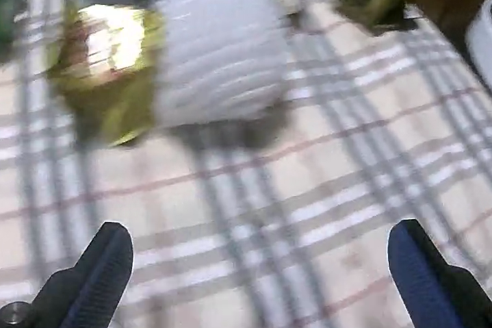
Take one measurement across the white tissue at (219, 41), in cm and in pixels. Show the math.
Actual size ~ 5.3 cm
Edges: (164, 41), (287, 43)
Apparent size = sqrt((287 - 164)**2 + (43 - 41)**2) = 123 px
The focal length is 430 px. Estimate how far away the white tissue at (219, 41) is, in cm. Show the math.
Distance = focal length * actual size / apparent size = 430 * 5.3 / 123 = 18.5 cm
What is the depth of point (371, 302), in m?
0.160
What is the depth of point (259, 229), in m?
0.174
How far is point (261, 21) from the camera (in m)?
0.185
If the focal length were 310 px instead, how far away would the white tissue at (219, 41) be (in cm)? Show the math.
Distance = focal length * actual size / apparent size = 310 * 5.3 / 123 = 13.4 cm
